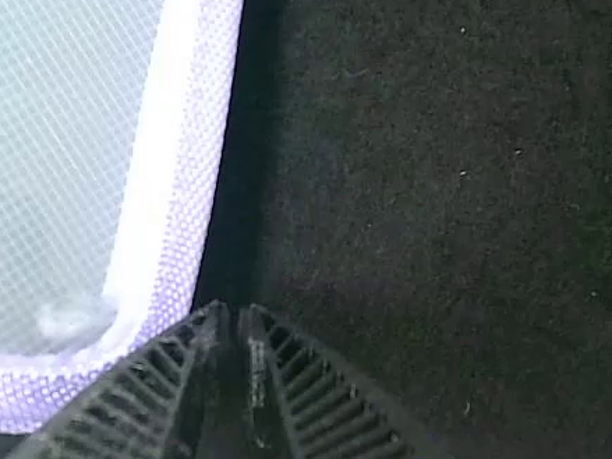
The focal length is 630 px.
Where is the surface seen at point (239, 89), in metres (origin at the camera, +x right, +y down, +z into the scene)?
(-0.016, -0.033, 0.151)

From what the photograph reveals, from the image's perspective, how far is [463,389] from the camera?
0.496ft

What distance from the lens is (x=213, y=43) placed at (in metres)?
0.136

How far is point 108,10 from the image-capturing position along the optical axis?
141 mm

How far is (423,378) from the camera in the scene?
0.150 meters

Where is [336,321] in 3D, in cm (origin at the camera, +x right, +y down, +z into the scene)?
(0.7, 2.2, 14.9)

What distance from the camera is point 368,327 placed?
15.0 centimetres

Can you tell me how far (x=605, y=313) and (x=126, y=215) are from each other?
0.379 feet

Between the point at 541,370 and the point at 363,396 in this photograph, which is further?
the point at 541,370

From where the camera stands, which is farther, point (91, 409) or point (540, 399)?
point (540, 399)

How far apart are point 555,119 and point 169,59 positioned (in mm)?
94

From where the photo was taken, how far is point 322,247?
15.0 centimetres

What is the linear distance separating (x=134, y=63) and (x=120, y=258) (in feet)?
0.145

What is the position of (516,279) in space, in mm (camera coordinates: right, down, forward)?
(50, 12, 155)

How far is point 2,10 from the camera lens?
13.4 cm

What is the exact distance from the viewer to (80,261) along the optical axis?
136mm

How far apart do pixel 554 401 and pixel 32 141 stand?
0.133m

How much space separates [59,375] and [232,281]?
4.3 cm

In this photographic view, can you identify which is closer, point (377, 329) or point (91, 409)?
point (91, 409)

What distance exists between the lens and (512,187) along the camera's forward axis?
157 millimetres

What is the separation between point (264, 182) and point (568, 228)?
2.93 inches
